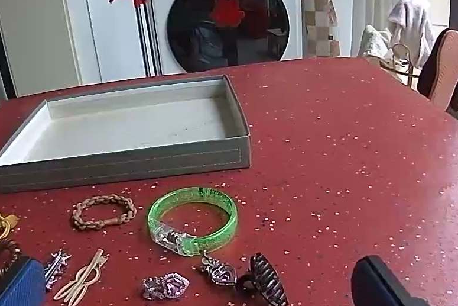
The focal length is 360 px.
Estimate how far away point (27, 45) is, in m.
1.113
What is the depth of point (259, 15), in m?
1.369
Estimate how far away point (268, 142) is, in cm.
41.5
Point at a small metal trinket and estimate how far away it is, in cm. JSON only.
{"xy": [158, 287], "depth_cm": 23.9}
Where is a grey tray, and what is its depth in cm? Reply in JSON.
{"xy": [132, 129], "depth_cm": 47.5}
